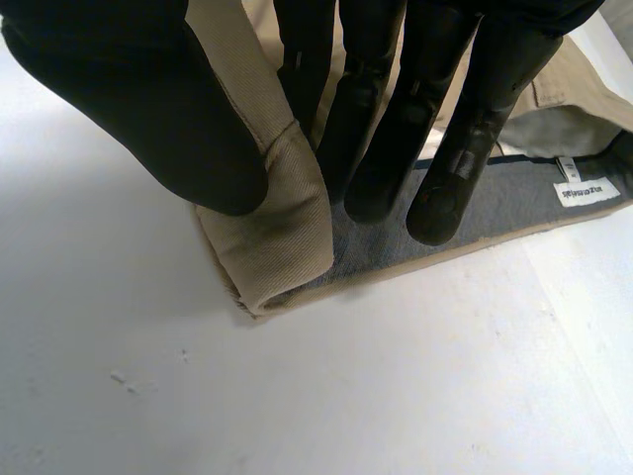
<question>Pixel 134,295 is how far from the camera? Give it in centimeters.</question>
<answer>Its depth is about 11.4 cm.</answer>
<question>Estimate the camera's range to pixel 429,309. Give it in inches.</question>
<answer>That's 6.3 in.</answer>
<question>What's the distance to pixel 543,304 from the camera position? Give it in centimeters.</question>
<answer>The camera is 19.8 cm from pixel 543,304.</answer>
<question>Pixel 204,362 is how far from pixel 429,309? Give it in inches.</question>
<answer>I get 3.6 in.</answer>
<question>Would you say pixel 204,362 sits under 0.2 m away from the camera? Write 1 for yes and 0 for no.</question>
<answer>1</answer>
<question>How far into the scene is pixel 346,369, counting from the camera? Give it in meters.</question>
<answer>Its depth is about 0.134 m.</answer>
